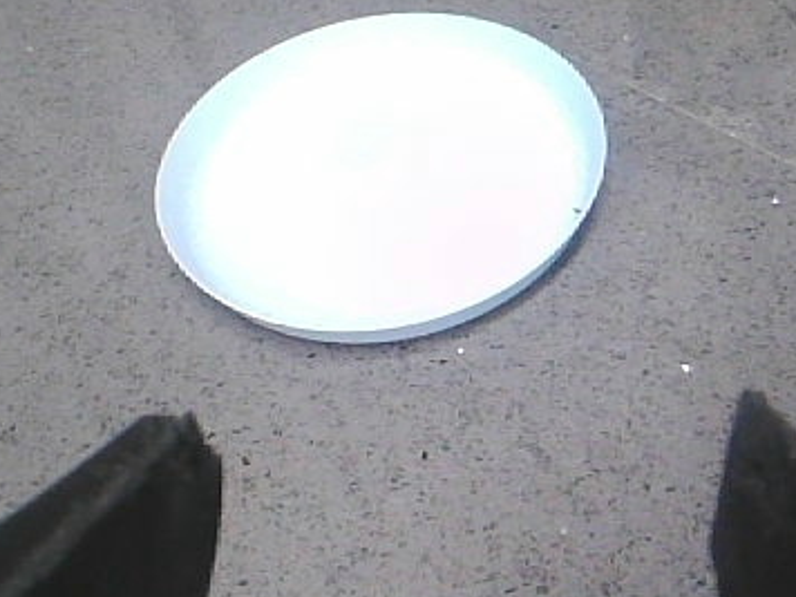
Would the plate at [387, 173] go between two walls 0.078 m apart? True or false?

false

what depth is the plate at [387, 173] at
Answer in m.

0.460

